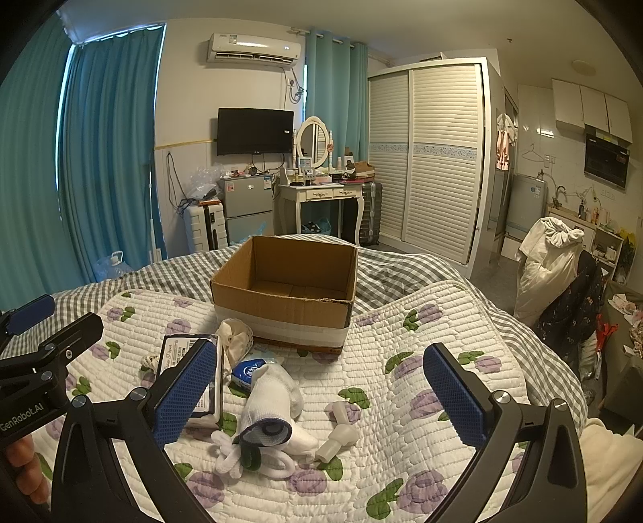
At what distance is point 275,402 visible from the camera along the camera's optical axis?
20.7 cm

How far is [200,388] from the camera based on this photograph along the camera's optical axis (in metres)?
0.08

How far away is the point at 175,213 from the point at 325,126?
1.66 meters

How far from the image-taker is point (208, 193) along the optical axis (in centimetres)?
160.3

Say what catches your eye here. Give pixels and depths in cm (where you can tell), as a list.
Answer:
- wall-mounted television (255, 131): 188.6 cm
- air conditioner (253, 48)
- louvred sliding wardrobe (429, 153): 199.6 cm
- bed (441, 322): 37.2 cm
- small fridge (245, 205): 181.0 cm
- white dressing table (322, 193): 209.5 cm

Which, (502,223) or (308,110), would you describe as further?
(502,223)

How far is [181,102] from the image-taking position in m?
1.48

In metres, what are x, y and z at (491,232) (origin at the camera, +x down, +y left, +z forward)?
(-0.373, -1.690, 2.018)

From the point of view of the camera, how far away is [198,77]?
1.45 m

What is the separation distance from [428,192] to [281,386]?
7.728 ft

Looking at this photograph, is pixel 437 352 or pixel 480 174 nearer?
pixel 437 352

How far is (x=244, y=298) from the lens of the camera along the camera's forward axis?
0.34 metres

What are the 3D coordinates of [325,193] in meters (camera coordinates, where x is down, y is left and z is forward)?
(-0.671, -0.036, 2.118)

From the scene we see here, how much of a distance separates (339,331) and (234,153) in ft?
6.65

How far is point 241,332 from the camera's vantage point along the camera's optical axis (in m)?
0.34

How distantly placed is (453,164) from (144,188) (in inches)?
105.95

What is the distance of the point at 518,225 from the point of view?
227.0 cm

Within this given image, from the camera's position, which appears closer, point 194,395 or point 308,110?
point 194,395
